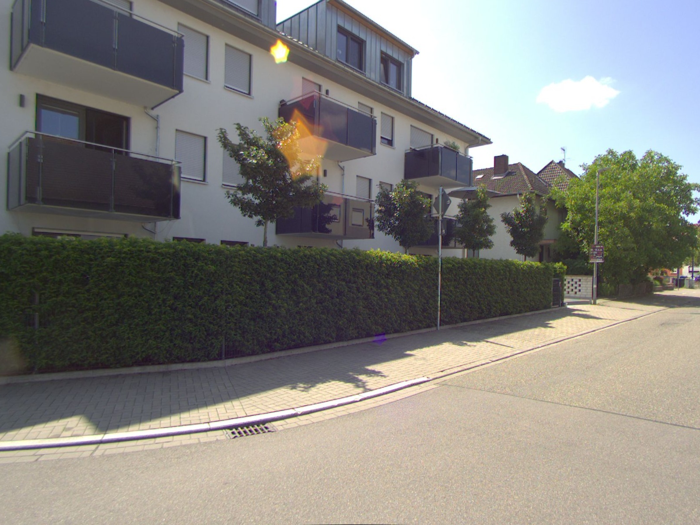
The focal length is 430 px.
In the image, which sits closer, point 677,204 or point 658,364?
point 658,364

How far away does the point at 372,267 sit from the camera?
968cm

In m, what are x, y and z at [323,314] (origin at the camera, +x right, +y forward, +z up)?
(-0.54, 8.71, -1.01)

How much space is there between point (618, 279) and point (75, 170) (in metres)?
28.1

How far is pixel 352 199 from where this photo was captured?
14.1 metres

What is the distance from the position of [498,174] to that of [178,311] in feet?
96.4

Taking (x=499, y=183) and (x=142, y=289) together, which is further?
(x=499, y=183)

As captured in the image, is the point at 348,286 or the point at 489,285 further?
the point at 489,285

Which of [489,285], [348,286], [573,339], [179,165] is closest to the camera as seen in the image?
[348,286]

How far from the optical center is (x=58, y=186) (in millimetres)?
8257

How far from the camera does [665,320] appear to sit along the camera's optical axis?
13.4 m

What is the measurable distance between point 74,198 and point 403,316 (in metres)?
7.36

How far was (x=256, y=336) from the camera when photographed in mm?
7590

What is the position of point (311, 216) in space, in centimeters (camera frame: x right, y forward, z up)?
(-114, 1282, 130)

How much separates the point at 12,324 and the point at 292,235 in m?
9.05

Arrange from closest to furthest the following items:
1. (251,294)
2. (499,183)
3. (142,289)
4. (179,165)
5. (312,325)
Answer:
(142,289), (251,294), (312,325), (179,165), (499,183)

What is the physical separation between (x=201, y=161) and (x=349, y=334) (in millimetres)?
6493

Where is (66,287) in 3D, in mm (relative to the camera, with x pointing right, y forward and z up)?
(-4062, 6255, -339)

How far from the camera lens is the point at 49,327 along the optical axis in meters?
6.22

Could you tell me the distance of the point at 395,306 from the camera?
10.3 meters

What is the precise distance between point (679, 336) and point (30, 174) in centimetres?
1411

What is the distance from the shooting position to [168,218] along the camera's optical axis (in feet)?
37.8

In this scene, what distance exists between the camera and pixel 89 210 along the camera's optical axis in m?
9.36
